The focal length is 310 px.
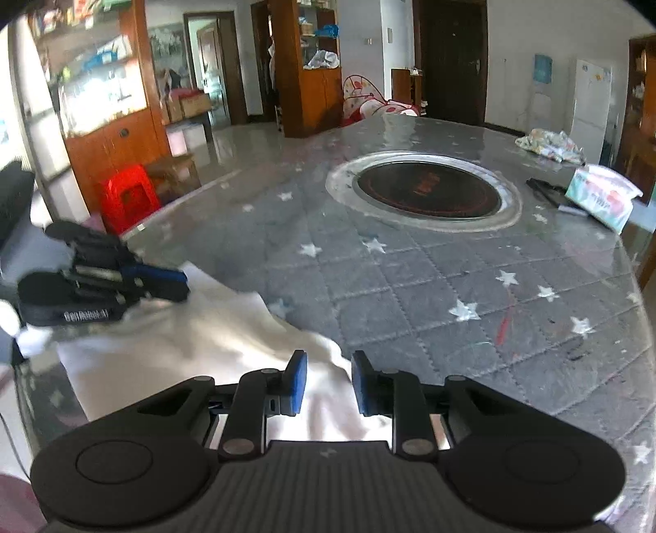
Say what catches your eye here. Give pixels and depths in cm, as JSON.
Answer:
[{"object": "round dark inset", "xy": [427, 191], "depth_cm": 42.4}, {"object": "cream garment", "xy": [185, 349], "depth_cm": 18.3}, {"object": "grey star-quilted table", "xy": [410, 287], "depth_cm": 26.4}]

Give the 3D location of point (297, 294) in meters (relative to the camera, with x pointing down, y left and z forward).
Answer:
(0.009, 0.027, 0.267)

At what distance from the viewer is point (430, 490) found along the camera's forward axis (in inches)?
1.67

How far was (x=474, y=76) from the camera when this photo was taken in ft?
10.09

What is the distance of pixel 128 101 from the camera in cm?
147.4

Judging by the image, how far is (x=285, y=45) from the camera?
251.8 centimetres

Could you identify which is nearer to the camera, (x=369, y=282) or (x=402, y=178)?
(x=369, y=282)

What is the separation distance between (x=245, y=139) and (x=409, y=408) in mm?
4044

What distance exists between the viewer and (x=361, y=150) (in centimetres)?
58.7

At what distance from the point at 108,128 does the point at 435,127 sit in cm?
193.2

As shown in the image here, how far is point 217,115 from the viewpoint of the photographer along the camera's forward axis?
405.5 centimetres

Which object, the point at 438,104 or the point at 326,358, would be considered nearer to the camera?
the point at 326,358

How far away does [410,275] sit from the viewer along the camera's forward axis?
27.7 centimetres

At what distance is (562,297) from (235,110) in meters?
5.09

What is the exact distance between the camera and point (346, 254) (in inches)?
12.12

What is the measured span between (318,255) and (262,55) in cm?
464.0

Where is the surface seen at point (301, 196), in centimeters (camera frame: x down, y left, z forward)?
(-12.5, 3.8, 42.5)

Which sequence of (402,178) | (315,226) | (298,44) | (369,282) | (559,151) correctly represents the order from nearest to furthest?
(369,282), (315,226), (402,178), (559,151), (298,44)
